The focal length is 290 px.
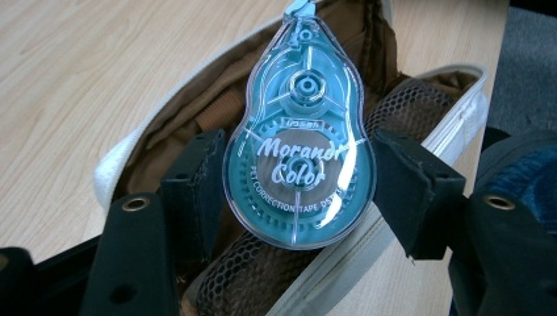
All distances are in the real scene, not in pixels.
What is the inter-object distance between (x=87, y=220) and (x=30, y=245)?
0.04m

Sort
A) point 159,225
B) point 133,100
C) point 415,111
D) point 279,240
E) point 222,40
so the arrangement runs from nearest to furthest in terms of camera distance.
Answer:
point 159,225 < point 279,240 < point 415,111 < point 133,100 < point 222,40

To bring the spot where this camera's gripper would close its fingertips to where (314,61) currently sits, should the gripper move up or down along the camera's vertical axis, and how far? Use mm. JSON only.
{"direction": "up", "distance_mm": 39}

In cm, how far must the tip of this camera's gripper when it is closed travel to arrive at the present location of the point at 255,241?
5.0

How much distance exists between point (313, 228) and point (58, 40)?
1.061 ft

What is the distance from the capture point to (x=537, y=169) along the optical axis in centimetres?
26.6

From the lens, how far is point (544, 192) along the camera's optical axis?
24.7 cm

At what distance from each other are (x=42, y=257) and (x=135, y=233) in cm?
19.7

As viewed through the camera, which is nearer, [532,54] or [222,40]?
[222,40]

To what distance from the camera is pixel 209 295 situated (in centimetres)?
13.2

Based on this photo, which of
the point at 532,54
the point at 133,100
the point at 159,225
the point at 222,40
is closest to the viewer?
the point at 159,225

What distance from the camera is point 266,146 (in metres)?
0.09

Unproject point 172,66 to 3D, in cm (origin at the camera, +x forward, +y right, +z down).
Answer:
(26.7, -9.8, -8.6)

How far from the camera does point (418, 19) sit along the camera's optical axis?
30.0 centimetres

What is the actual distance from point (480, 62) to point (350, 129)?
0.27 metres

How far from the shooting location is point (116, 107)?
24.8 cm

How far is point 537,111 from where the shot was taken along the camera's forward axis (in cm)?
100.2

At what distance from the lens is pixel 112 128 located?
0.24m

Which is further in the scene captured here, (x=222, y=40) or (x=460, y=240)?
(x=222, y=40)

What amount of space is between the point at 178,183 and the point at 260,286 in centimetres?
7.9

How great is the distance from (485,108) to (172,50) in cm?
25.9

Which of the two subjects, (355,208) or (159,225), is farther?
(355,208)

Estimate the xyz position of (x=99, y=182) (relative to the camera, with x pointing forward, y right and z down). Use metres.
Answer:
(0.121, -0.076, 0.011)

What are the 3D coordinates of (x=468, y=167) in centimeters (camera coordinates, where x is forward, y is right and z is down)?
(22.9, 15.5, 0.8)

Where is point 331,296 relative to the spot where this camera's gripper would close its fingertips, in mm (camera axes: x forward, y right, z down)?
(2, 11, 49)

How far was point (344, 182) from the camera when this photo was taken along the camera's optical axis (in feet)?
0.30

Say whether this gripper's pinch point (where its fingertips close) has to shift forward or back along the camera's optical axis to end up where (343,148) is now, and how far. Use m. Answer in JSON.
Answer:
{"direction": "back", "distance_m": 0.020}
